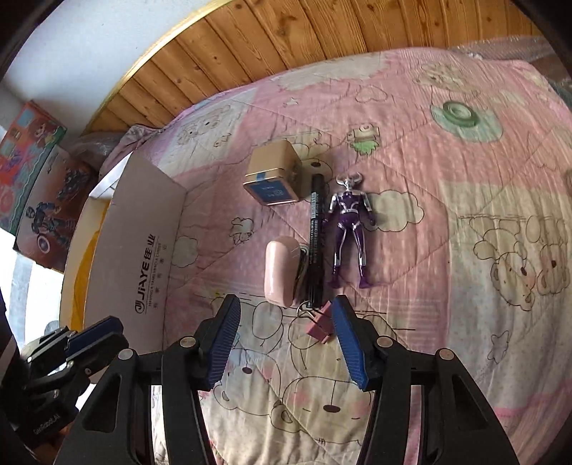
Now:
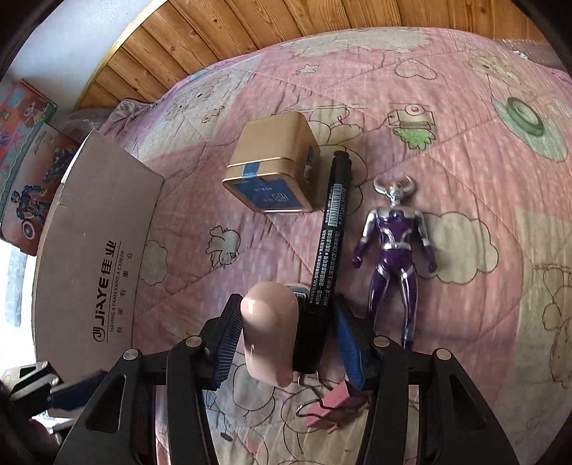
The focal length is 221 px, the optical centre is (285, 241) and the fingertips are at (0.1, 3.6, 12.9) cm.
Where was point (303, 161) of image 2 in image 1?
[291, 170]
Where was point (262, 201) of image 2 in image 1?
[267, 196]
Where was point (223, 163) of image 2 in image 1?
[236, 176]
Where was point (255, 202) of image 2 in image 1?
[263, 197]
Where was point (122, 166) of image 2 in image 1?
[156, 179]
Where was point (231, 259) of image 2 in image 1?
[248, 237]
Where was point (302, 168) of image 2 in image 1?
[290, 174]
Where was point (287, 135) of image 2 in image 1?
[280, 154]
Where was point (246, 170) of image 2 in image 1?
[258, 176]
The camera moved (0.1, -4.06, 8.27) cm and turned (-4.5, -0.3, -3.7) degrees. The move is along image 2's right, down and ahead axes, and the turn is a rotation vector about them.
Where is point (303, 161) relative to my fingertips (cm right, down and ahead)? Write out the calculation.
Same point in image 1: (291, 170)
Lens distortion: too large to triangulate
Depth ≈ 12.3 cm
Right of the camera ≈ 1.1 cm
Down from the camera ≈ -4.7 cm
Offset = (right, down, depth) - fingertips = (1.1, -4.7, 12.3) - (0.1, 3.6, 12.9) = (1.0, -8.3, -0.6) cm
Would the fingertips close on that exact spot? no
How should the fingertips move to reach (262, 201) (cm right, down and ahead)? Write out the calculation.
Same point in image 1: (267, 196)
Lens distortion: small
Corrected for the turn = (267, 196) rotated by (4.5, 0.3, 3.7) degrees = (271, 177)
Disparity in y = 177 - 201 = -24 px
Pixels from centre = 177 - 241 = -64 px
Depth = (focal length · move down - pixels from centre · move ahead) / disparity = (221 · (-4.06) - (-64) · 8.27) / (-24) = (-897.26 - (-529.28)) / (-24) = -367.98 / (-24) = 15.3 cm
Right of the camera = (x - centre x) · depth / focal length = (262 - 285) · 15.3 / 221 = -1.6 cm
Down from the camera = (y - centre y) · depth / focal length = (201 - 241) · 15.3 / 221 = -2.8 cm
Offset = (right, down, depth) - fingertips = (-1.6, -2.8, 15.3) - (0.1, 3.6, 12.9) = (-1.7, -6.4, 2.4) cm
Would the fingertips close on that exact spot? no
